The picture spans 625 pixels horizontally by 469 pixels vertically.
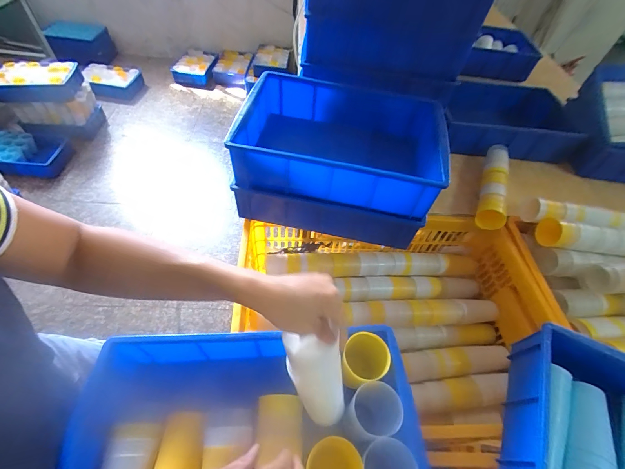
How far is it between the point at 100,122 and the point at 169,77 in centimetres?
74.4

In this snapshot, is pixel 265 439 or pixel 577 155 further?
pixel 577 155

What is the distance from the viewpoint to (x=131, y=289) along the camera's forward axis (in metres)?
0.33

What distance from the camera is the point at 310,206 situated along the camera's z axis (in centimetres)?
60.0

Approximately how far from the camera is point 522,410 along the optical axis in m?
0.44

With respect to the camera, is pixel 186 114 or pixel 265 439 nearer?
pixel 265 439

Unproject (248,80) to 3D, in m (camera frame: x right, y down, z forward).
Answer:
(-0.504, -1.218, 2.381)

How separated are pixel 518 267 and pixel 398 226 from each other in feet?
1.08

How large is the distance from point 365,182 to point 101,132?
2.04 metres

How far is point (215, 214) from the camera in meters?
1.89

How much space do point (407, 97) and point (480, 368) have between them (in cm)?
63.4

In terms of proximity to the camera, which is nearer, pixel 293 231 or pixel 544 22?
pixel 293 231

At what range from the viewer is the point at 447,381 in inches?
26.41

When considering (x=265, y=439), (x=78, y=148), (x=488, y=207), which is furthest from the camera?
(x=78, y=148)

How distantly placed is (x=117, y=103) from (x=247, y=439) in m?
2.40

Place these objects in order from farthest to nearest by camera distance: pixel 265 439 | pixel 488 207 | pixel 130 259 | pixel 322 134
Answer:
pixel 322 134 > pixel 488 207 > pixel 265 439 > pixel 130 259

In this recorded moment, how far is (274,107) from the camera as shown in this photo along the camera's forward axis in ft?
2.42

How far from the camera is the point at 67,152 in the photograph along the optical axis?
1.72 m

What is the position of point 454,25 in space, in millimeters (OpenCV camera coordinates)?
(288, -424, 609)

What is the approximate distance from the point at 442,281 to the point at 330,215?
0.40 meters

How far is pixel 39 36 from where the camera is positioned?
1.99 meters

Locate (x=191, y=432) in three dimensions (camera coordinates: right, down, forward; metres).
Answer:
(-0.156, 0.256, 0.389)

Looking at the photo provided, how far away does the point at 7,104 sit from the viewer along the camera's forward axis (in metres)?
1.64
